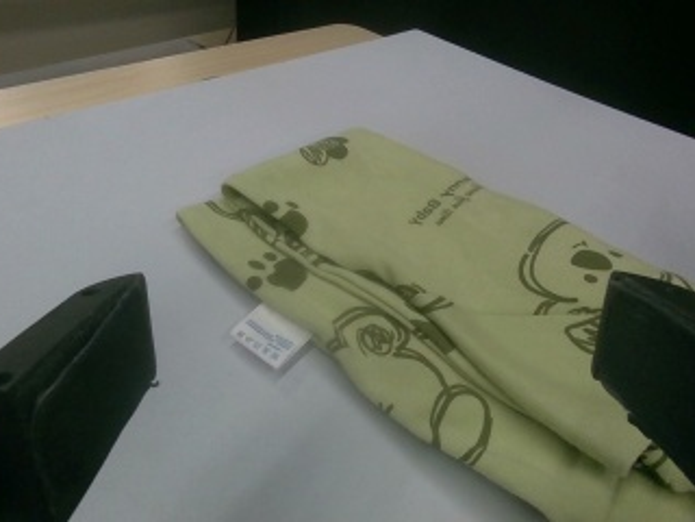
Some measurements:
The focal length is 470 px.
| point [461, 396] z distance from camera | 17.1 centimetres |
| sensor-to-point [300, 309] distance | 19.3 centimetres |
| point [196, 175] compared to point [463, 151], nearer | point [196, 175] |
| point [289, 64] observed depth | 39.4 centimetres |
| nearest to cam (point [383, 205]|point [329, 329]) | point [329, 329] |
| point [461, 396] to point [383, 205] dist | 10.6 centimetres |
